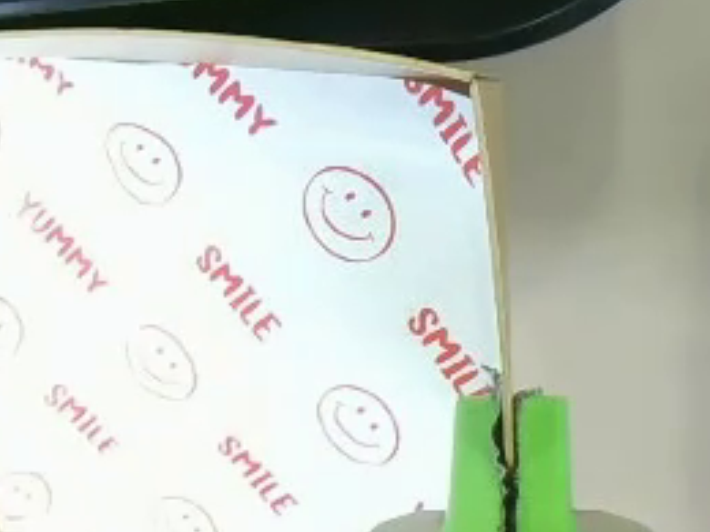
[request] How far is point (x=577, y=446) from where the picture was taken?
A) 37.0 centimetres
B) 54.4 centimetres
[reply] A
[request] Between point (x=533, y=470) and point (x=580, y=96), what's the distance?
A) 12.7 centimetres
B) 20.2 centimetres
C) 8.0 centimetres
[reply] B
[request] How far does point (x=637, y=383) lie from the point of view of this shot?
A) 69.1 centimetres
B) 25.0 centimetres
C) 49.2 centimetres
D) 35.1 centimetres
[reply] D
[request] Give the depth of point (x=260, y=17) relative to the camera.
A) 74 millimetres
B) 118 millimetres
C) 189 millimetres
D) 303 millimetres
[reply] D
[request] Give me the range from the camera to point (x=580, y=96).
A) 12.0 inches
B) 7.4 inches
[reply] A
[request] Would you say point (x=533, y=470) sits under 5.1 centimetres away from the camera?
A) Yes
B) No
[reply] B
